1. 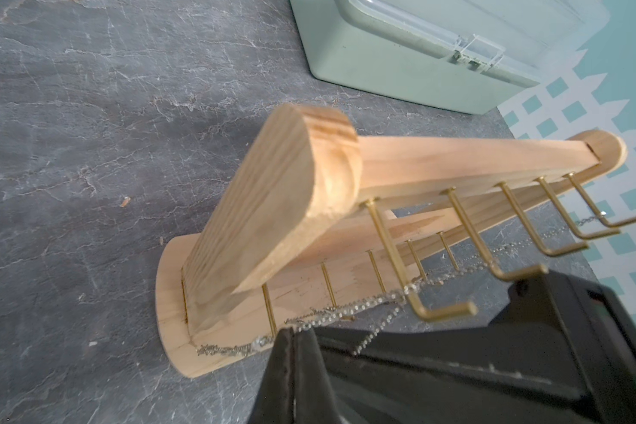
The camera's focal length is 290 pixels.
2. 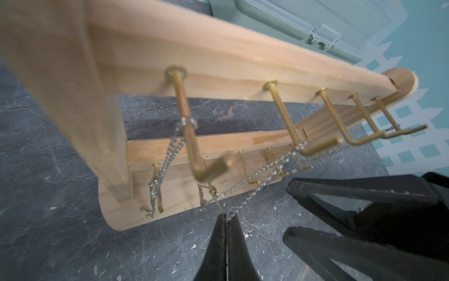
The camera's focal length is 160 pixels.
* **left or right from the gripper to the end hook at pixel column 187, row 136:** Left.
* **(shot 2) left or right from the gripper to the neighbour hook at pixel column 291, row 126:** Right.
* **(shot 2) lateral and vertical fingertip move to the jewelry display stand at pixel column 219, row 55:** 0.00m to the left, 0.09m up.
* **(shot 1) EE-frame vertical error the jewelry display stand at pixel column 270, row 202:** 0.05m up.
